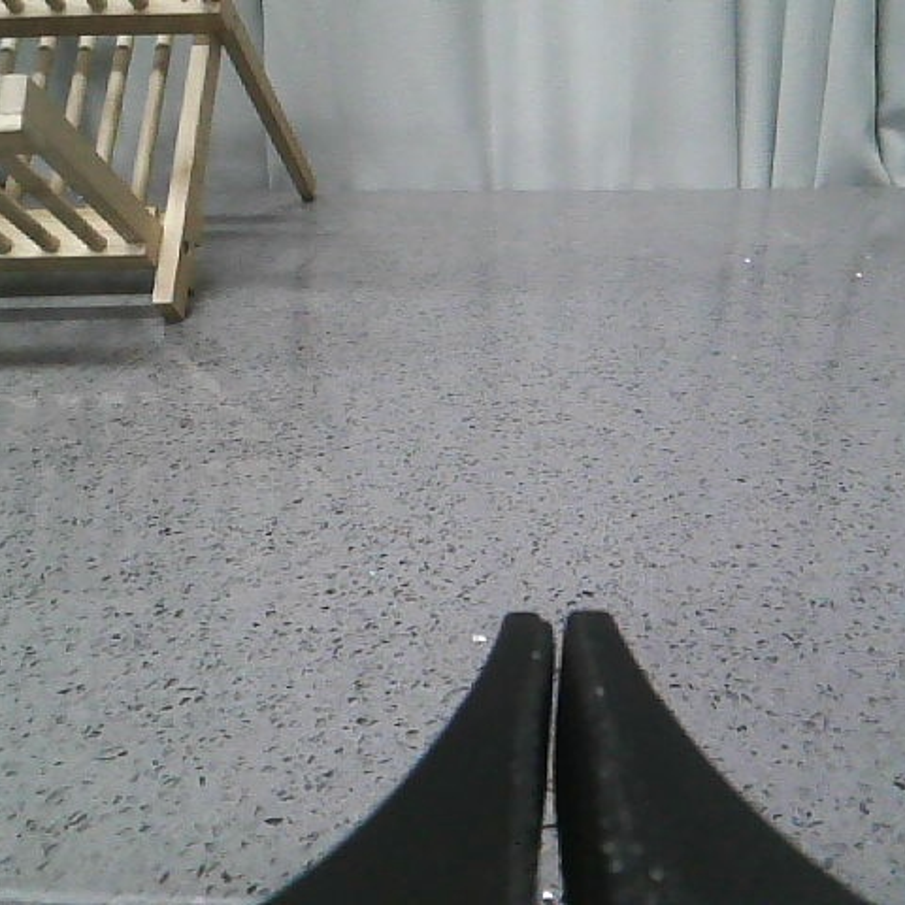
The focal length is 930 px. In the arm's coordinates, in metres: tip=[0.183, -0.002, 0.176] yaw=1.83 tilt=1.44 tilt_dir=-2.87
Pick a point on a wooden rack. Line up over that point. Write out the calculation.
Wooden rack: pixel (89, 149)
Where the gripper would land: below the image
Offset right in the image ≈ -0.198 m
Offset up in the image ≈ 0.321 m
Image right, in the arm's axes = (cos(yaw), sin(yaw)) = (cos(1.83), sin(1.83)) = (-0.256, 0.967)
Image up, in the arm's axes = (-sin(yaw), cos(yaw)) = (-0.967, -0.256)
Move = offset right * image right + offset up * image up = -0.198 * (-0.256, 0.967) + 0.321 * (-0.967, -0.256) = (-0.260, -0.274) m
Target = tip + move = (0.183, -0.002) + (-0.260, -0.274) = (-0.077, -0.276) m
Length of the move = sqrt((-0.260)^2 + (-0.274)^2) = 0.378 m
Already lined up (within 0.02 m)? 0.378 >= 0.02, so no
